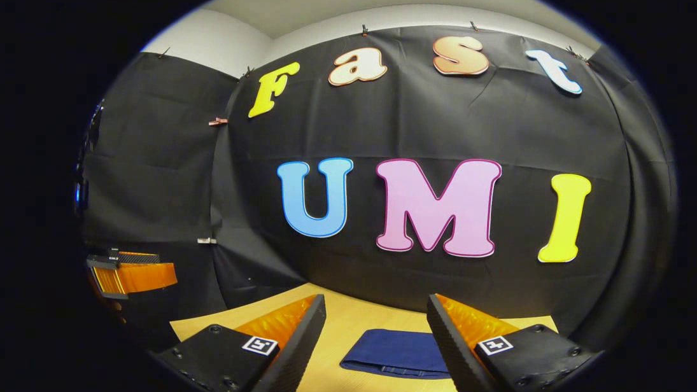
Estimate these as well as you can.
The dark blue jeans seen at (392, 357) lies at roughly 36 cm from the camera.
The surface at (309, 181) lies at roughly 77 cm from the camera.
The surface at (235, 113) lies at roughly 111 cm from the camera.
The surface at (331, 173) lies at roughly 72 cm from the camera.
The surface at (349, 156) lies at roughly 70 cm from the camera.
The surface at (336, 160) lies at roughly 71 cm from the camera.
